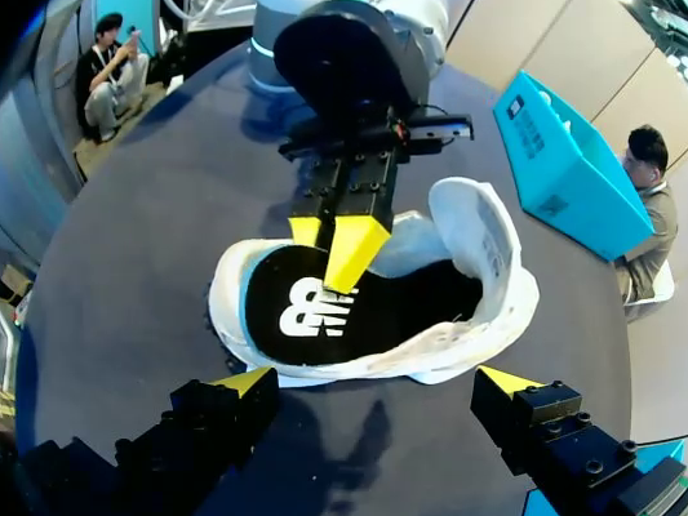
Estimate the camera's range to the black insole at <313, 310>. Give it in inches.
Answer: 5.2 inches.
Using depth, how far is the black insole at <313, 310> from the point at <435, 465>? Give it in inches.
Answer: 7.5 inches.
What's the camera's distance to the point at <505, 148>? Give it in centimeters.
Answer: 44.7 centimeters.
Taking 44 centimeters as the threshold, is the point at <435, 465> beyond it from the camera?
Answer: No.
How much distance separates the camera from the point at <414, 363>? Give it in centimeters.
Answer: 14.5 centimeters.
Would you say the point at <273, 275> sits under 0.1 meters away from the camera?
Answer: No.
